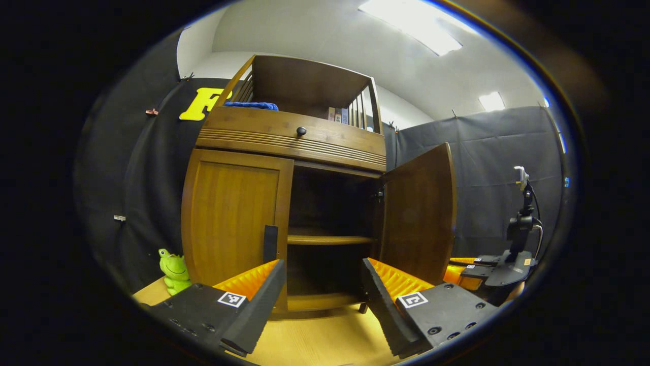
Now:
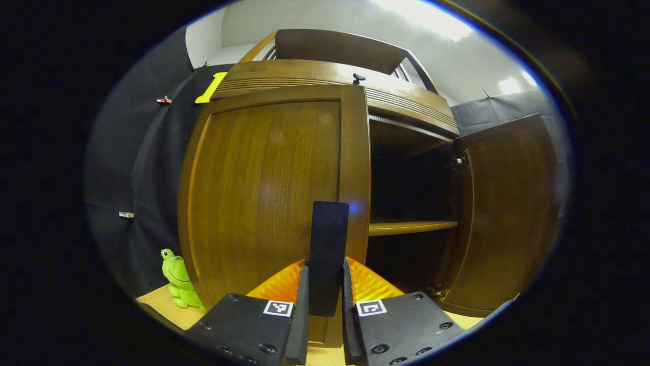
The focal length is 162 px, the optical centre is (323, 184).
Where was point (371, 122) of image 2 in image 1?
[306, 167]
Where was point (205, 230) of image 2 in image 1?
[200, 236]
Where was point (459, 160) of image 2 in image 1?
[380, 193]
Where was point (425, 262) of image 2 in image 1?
[358, 267]
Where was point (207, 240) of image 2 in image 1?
[201, 242]
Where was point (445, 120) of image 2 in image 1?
[374, 159]
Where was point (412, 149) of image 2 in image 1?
[348, 179]
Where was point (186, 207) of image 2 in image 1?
[187, 222]
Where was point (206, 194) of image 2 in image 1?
[200, 215]
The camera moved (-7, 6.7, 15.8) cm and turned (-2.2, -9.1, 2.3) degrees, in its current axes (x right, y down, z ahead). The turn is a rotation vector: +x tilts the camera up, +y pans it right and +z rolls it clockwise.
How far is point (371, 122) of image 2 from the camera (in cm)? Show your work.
In image 1: (306, 167)
Lens distortion: too large to triangulate
Depth by eye ≈ 27.9 cm
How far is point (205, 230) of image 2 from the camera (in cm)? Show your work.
In image 1: (200, 236)
Lens distortion: too large to triangulate
Depth by eye ≈ 18.5 cm
